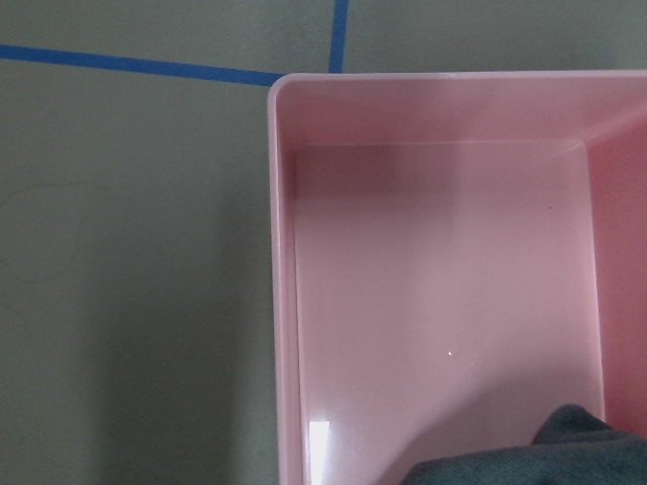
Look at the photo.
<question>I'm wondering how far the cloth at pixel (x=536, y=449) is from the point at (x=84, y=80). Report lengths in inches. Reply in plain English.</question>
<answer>My estimate is 15.2 inches.</answer>
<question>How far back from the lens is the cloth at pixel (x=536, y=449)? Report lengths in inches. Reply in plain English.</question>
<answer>Looks like 10.9 inches.</answer>
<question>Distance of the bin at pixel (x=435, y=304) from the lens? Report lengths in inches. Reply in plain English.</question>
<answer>Looks like 13.2 inches.</answer>
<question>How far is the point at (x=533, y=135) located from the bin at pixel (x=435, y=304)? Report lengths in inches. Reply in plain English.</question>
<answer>Roughly 5.6 inches.</answer>
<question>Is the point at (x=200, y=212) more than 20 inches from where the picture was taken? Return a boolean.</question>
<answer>False</answer>
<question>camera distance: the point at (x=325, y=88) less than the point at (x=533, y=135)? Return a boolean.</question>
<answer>True</answer>
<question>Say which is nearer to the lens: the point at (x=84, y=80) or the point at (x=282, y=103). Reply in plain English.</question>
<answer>Looks like the point at (x=282, y=103).</answer>
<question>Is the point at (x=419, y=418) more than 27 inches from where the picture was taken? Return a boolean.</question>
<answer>False</answer>
